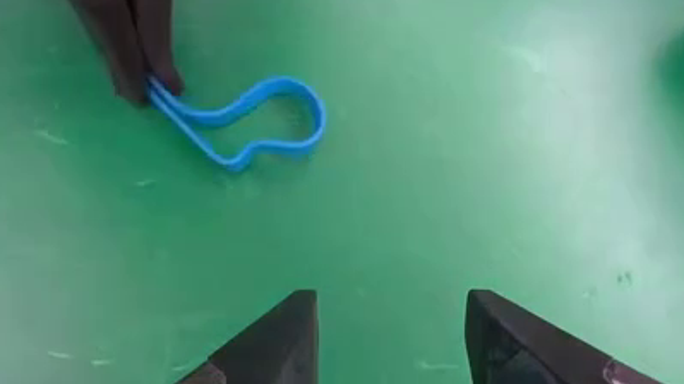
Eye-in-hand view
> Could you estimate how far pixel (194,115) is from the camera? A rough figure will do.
It's about 16cm away.
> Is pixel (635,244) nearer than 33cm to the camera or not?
Yep
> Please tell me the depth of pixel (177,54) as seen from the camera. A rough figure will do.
17cm from the camera.
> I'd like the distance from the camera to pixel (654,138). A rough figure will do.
Roughly 22cm from the viewpoint.
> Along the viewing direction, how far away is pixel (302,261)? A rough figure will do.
Around 16cm.
